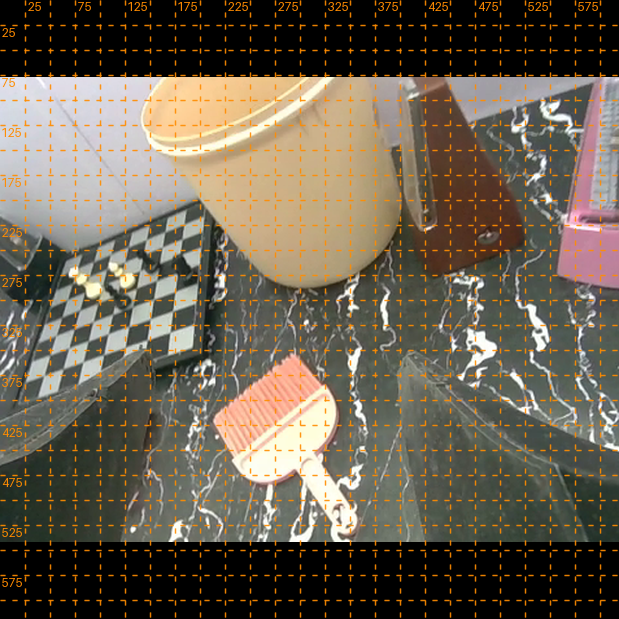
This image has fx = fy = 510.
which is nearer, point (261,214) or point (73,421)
point (73,421)
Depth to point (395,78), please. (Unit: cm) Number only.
66.6
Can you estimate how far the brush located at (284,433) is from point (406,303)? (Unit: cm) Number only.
18.9
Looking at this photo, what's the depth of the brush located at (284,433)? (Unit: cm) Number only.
51.5
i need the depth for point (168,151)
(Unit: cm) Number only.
46.6
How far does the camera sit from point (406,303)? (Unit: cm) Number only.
55.7
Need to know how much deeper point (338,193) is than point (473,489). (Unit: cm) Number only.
41.3
